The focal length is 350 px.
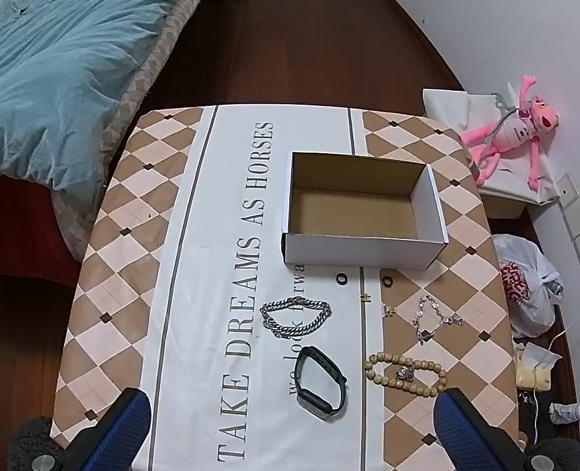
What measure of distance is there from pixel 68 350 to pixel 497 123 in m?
1.14

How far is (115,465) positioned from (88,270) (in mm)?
400

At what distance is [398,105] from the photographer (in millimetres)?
1316

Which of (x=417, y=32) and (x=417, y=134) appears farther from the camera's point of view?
(x=417, y=32)

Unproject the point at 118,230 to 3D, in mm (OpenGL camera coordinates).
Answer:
(-236, 13, -437)

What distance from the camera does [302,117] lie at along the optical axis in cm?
55.9

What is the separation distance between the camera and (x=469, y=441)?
0.08 metres

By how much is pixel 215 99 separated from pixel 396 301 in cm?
117.8

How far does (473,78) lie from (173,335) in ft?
4.74

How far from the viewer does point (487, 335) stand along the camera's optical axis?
36.9 centimetres

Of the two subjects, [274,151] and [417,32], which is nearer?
[274,151]

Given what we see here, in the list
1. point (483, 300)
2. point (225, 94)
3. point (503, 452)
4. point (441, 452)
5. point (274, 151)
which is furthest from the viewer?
point (225, 94)

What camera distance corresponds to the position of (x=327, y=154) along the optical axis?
418 mm

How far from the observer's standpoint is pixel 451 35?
50.59 inches

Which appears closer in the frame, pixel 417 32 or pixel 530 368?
pixel 530 368

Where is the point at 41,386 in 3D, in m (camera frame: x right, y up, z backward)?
(-0.697, -0.386, -0.710)

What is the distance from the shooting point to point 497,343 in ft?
1.19

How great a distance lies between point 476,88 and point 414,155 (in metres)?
1.00

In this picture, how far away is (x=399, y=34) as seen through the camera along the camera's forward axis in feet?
5.62

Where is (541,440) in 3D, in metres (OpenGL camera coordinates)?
(0.686, -0.515, -0.620)

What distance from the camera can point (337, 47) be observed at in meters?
1.56

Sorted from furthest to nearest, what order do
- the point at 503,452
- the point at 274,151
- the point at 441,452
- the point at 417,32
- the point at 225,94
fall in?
the point at 417,32, the point at 225,94, the point at 274,151, the point at 441,452, the point at 503,452

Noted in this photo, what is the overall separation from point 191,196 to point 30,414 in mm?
814
